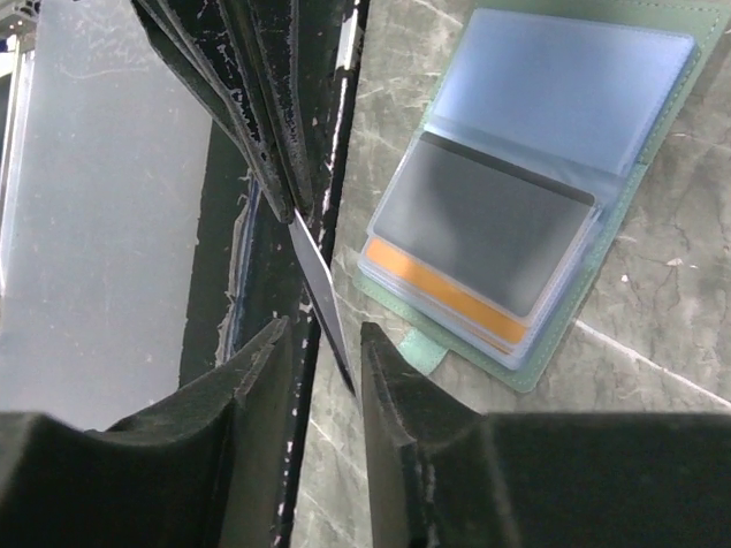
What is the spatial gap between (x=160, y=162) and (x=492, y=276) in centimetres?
29.4

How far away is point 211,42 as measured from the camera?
0.117 m

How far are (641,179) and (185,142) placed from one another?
1.001 ft

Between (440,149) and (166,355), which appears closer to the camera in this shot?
(440,149)

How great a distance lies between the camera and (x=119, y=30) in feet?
1.473

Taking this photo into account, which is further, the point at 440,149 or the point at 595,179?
the point at 440,149

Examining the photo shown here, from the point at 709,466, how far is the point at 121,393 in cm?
43.9

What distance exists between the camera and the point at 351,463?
26.5 cm

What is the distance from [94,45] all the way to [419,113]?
39.5 centimetres

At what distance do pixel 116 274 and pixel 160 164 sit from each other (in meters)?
0.105

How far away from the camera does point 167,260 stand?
0.373 metres

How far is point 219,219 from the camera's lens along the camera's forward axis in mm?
337

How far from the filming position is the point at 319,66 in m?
0.298

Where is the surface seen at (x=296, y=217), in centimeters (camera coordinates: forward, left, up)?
(15.0, 2.1, 1.7)

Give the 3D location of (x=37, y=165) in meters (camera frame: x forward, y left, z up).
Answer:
(0.543, 0.372, 0.123)

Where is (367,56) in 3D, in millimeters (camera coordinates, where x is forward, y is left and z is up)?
(277, -1, 121)

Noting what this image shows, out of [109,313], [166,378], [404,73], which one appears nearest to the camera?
[404,73]

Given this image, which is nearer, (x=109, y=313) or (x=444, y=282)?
(x=444, y=282)

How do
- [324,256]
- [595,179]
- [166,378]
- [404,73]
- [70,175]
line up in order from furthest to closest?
[70,175], [166,378], [324,256], [404,73], [595,179]

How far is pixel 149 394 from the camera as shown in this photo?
375 mm

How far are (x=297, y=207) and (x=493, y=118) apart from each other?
0.378 ft

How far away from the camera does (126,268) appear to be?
409mm

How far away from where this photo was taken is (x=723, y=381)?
0.176 meters
